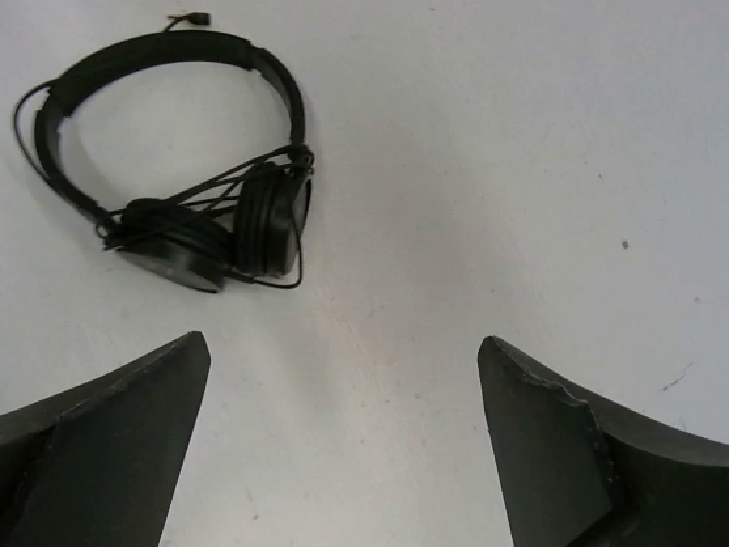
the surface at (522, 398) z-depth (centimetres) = 11
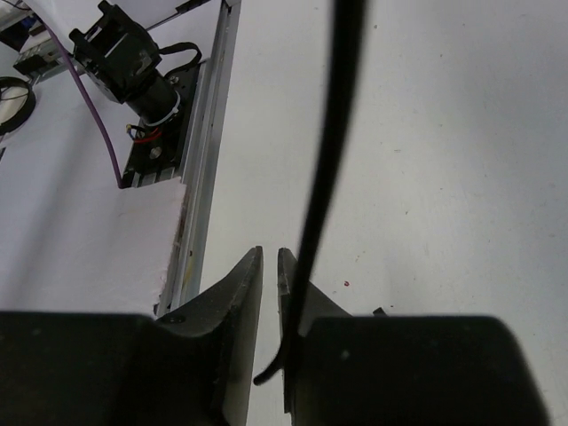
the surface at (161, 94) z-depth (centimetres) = 46
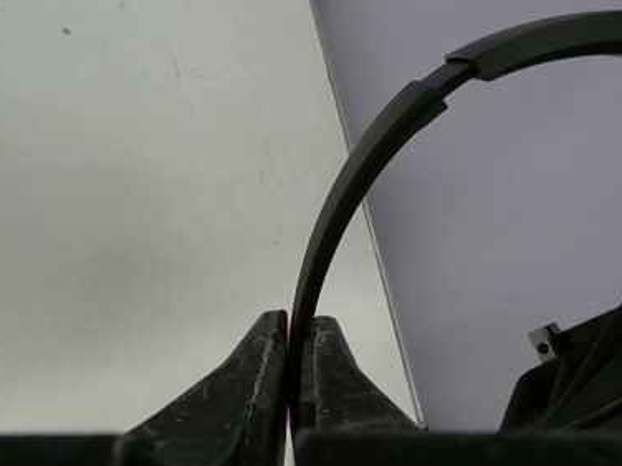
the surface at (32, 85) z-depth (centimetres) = 47
